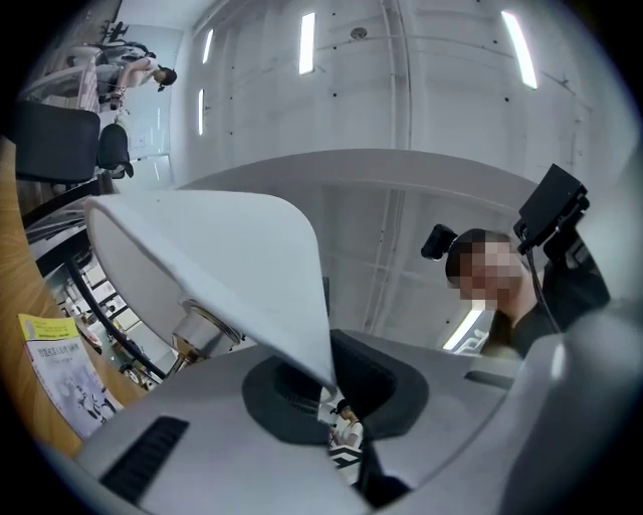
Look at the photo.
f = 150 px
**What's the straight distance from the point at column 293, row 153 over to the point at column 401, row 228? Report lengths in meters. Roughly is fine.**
2.4

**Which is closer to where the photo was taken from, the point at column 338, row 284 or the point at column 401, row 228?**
point at column 401, row 228

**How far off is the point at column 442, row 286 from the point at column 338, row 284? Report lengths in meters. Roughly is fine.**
2.0

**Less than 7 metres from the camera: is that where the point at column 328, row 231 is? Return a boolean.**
True

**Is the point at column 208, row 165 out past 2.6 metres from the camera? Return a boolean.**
True

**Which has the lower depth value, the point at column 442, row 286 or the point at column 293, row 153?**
point at column 442, row 286

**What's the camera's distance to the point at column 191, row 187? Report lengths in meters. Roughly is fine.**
2.2

